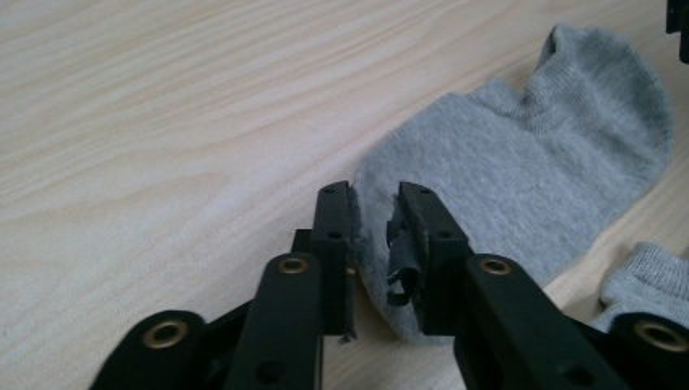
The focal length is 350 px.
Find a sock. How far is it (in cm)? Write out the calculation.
Location: (538, 158)
Endpoints: (456, 94), (563, 267)
Apparent size = √((563 - 456)² + (267 - 94)²) = 203 px
Physical size ≈ 7.9 cm
Distance from the camera = focal length · physical size / apparent size = 350 · 7.9 / 203 = 13.6 cm
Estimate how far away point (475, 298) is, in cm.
6.5
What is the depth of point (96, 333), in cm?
10.2
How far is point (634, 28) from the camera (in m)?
0.201
